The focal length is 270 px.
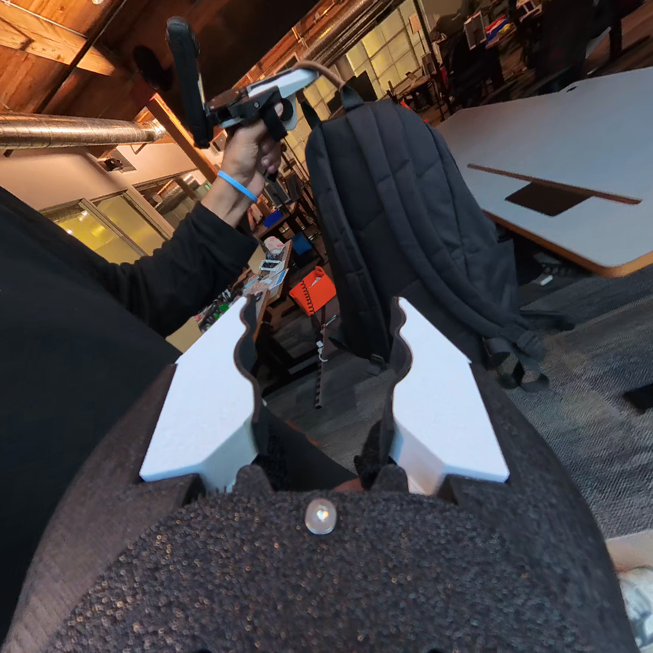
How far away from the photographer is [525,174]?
39.23 inches

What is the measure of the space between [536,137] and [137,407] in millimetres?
1634

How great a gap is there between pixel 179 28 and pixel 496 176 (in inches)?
47.66

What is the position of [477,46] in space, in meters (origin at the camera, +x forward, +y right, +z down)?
(3.935, 2.167, -4.023)

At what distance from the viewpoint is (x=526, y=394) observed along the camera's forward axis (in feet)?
3.87

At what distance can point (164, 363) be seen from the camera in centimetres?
25.9

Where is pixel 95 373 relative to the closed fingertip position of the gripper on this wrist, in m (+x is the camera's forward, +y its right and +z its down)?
(0.053, -0.172, 0.050)

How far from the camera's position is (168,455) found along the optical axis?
0.208ft

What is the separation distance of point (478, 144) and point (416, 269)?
62.00 inches

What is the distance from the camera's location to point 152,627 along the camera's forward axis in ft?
0.12

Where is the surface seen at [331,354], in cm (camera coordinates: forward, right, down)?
(220.6, 4.2, 22.6)

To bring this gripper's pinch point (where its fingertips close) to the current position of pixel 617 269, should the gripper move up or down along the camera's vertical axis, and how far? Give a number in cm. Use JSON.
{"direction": "up", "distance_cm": 10.2}

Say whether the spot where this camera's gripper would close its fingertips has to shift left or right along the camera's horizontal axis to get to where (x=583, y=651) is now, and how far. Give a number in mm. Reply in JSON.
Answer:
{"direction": "right", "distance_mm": 35}

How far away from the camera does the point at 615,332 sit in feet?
3.77

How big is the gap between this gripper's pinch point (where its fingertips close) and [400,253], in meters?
0.36

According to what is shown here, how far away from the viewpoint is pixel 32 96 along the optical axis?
10.691 feet

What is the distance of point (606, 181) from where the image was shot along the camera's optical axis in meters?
0.74

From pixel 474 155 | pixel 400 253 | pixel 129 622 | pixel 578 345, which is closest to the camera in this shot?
pixel 129 622

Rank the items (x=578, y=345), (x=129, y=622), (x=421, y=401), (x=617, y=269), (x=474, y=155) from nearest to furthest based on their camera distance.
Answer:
(x=129, y=622)
(x=421, y=401)
(x=617, y=269)
(x=578, y=345)
(x=474, y=155)

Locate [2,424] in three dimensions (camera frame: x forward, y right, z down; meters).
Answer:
(0.154, -0.182, 0.055)

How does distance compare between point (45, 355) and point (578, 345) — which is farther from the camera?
point (578, 345)

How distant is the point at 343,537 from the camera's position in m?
0.05

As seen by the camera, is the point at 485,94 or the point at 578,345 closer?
the point at 578,345

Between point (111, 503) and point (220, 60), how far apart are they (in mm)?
5263

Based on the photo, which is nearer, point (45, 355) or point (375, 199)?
point (45, 355)

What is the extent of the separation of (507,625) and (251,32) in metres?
5.29

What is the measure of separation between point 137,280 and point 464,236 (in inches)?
20.36
